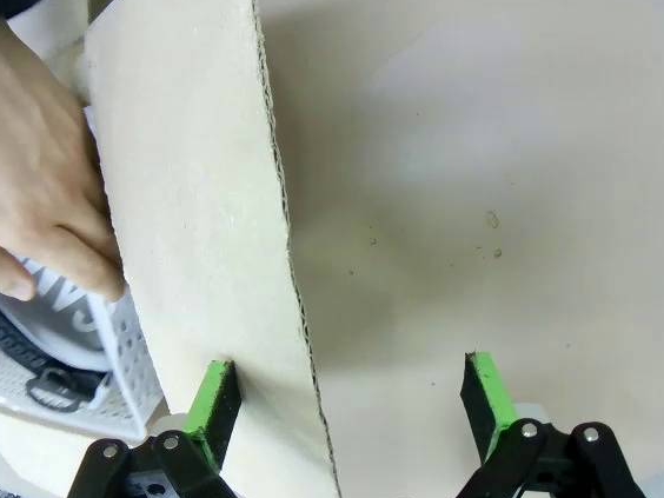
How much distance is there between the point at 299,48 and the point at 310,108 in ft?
0.131

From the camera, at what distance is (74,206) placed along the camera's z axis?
17.7 cm

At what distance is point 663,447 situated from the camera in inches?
10.56

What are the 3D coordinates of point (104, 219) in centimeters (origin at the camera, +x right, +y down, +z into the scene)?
(-11.5, -1.5, 19.5)

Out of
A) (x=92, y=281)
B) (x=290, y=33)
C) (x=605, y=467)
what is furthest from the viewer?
(x=290, y=33)

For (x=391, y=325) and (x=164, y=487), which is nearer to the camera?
(x=164, y=487)

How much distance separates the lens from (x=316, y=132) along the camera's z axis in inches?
10.32

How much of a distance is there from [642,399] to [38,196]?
418 mm

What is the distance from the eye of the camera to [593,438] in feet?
0.308

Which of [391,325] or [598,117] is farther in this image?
[391,325]

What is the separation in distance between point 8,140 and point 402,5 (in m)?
0.226

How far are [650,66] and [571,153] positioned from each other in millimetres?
87

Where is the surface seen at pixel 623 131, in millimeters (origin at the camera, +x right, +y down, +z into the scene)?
(185, -74, 219)

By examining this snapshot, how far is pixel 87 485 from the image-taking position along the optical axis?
0.082 meters

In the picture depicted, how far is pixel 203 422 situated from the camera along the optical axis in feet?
0.383

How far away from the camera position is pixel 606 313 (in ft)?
0.829

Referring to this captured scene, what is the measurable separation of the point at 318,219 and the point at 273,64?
106 millimetres

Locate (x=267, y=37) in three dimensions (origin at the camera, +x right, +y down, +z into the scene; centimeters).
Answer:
(-4.1, -13.7, 25.1)

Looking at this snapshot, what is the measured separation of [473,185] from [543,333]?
0.377 feet

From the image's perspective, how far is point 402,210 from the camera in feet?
0.868

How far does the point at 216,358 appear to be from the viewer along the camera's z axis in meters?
0.163

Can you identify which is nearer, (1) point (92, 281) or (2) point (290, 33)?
(1) point (92, 281)

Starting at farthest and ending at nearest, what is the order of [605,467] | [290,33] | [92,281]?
[290,33] > [92,281] > [605,467]
